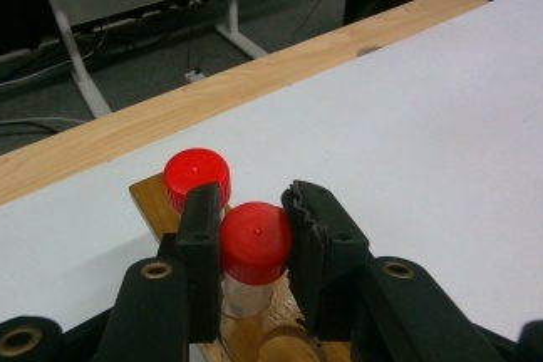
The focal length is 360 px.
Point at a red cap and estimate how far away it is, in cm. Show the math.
Position in the image: (253, 225)
Opposite edges: (255, 203), (255, 284)
Size in pixels = 284 − 203 = 81 px
True size ≈ 2.0 cm
Depth = focal length × true size ÷ size in pixels = 360 × 2.0 ÷ 81 = 8.9 cm
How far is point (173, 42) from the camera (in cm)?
176.8
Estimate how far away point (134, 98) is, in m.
1.470
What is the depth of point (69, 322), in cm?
21.9
